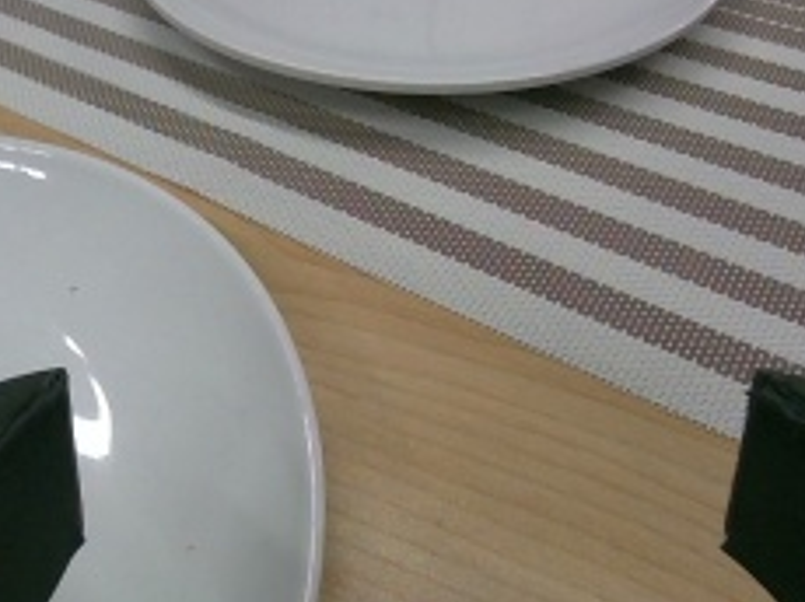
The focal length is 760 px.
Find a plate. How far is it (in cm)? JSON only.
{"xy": [425, 12], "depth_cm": 24.6}
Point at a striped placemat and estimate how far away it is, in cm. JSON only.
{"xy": [785, 201], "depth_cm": 19.4}
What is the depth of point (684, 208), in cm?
19.3
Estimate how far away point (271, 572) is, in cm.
12.0
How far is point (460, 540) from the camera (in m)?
0.143
